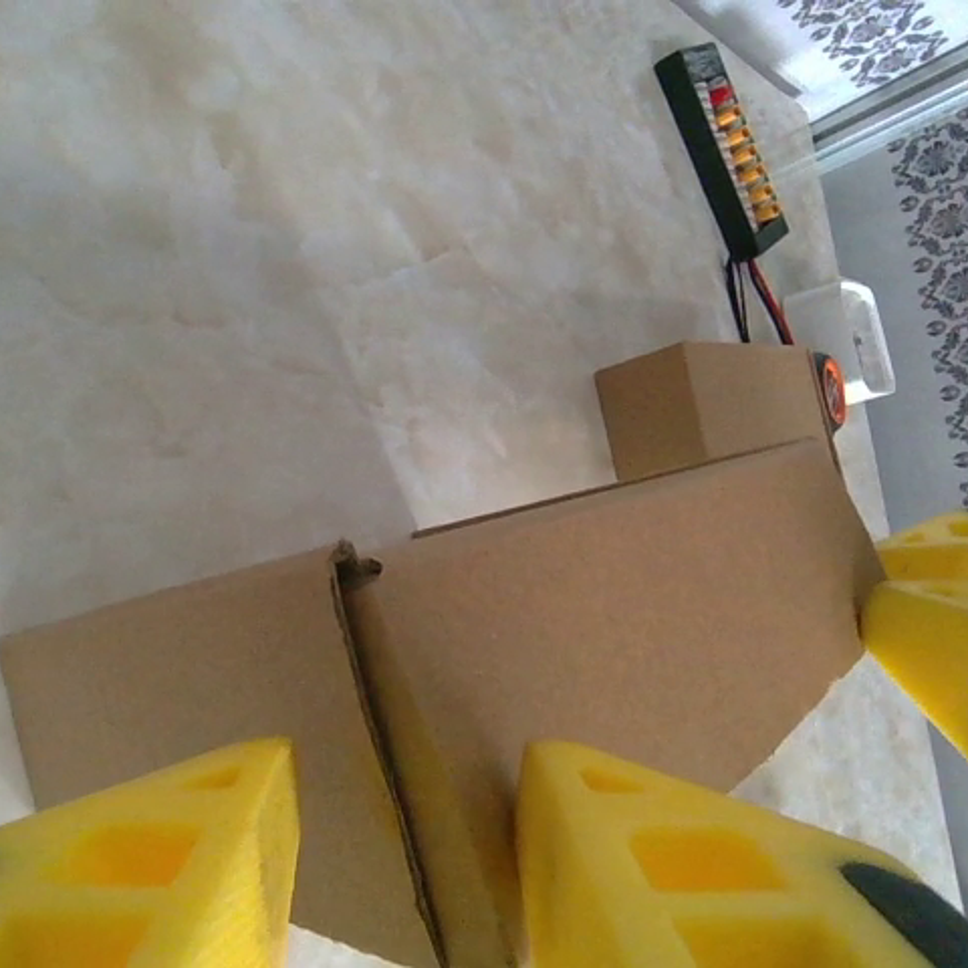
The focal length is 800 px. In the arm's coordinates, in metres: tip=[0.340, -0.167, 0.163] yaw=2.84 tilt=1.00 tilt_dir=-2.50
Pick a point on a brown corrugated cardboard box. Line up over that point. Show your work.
Brown corrugated cardboard box: pixel (132, 686)
Spot straight below the gripper: (371, 777)
Error right in the picture ≈ -0.001 m
Error up in the picture ≈ 0.013 m
Picture right, in the arm's axes = (cos(yaw), sin(yaw)) = (cos(2.84), sin(2.84)) = (-0.955, 0.297)
Picture up, in the arm's axes = (-sin(yaw), cos(yaw)) = (-0.297, -0.955)
Move = error right · picture right + error up · picture up = -0.001 · (-0.955, 0.297) + 0.013 · (-0.297, -0.955) = (-0.003, -0.013) m
Target = tip + move = (0.340, -0.167) + (-0.003, -0.013) = (0.337, -0.180) m
Distance to move = √((-0.003)² + (-0.013)²) = 0.013 m
Lined up before the move (within 0.02 m)? 0.013 < 0.02, so yes
